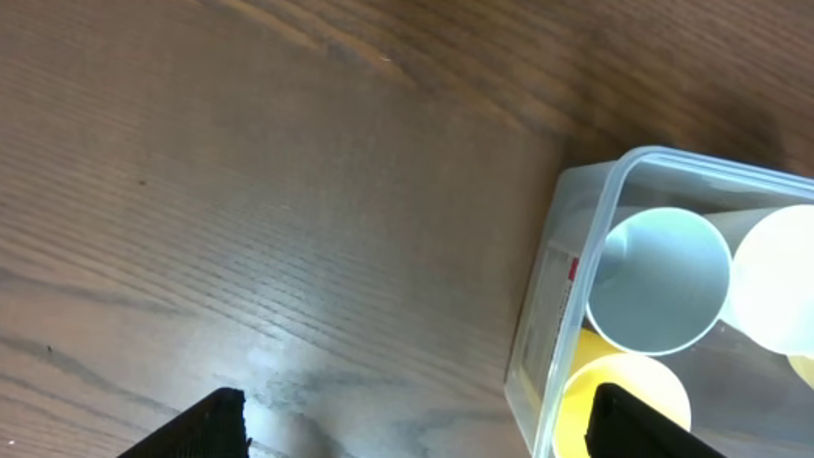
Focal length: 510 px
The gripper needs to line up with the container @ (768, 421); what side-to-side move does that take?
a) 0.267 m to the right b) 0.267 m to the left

a

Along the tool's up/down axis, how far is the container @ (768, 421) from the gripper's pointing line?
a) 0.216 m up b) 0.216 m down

b

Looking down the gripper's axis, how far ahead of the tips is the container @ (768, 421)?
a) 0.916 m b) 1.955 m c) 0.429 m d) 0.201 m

d

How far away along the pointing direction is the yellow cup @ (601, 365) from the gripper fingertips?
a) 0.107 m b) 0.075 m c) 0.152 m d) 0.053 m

c

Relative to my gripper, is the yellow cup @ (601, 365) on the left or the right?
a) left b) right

b

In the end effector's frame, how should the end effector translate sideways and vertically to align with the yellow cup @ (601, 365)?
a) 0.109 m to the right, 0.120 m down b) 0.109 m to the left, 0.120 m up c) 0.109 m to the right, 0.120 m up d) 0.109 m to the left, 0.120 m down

a

